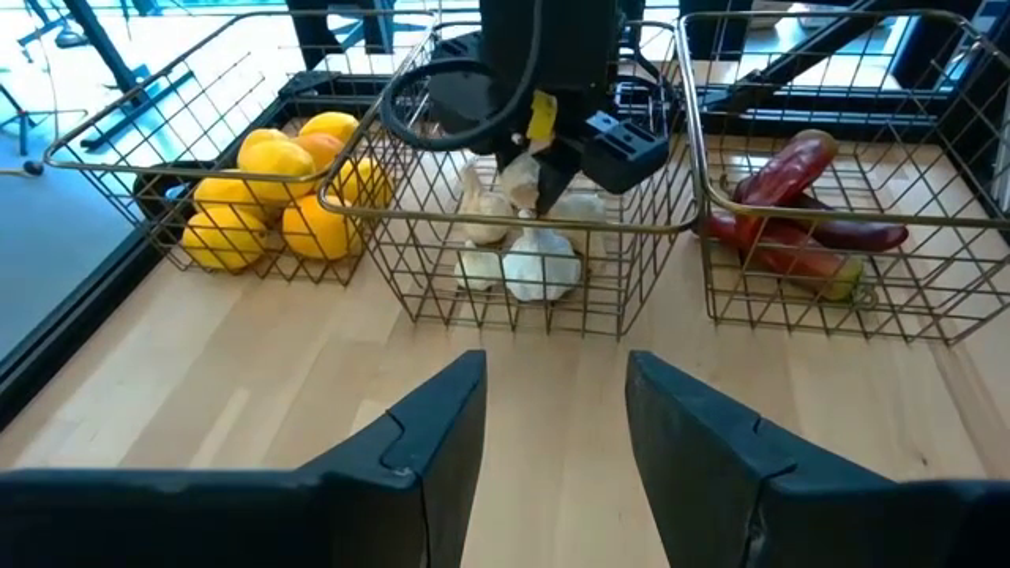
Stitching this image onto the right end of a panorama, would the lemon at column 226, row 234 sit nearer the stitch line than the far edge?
Yes

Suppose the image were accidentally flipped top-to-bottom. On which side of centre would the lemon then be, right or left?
Left

